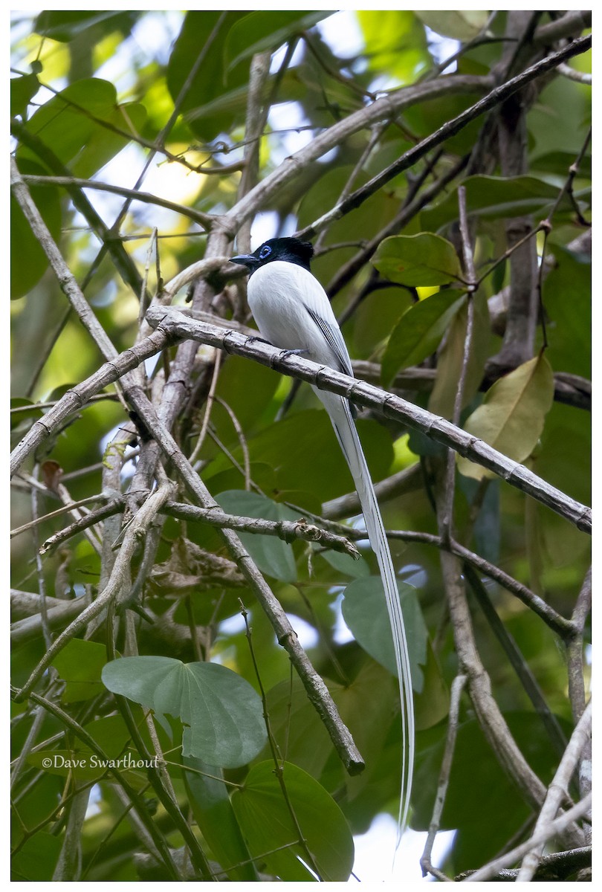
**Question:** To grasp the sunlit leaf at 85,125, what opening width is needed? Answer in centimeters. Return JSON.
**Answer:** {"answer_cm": 6.7}

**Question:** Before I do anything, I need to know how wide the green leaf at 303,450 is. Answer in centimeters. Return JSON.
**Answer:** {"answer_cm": 8.6}

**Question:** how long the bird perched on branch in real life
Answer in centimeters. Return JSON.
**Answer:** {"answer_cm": 44.6}

